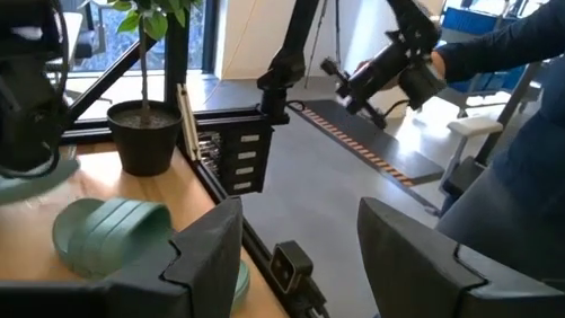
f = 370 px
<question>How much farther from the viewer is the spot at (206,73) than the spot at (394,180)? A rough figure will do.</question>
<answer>86 cm</answer>
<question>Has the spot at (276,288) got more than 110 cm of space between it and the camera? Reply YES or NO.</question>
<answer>NO</answer>
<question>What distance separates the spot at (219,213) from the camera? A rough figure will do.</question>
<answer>9 cm</answer>
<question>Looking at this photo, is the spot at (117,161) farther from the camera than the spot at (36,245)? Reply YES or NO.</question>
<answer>YES</answer>
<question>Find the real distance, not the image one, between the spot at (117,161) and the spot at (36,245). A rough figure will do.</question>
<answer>22 cm</answer>
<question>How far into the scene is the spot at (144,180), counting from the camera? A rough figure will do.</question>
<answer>60 cm</answer>
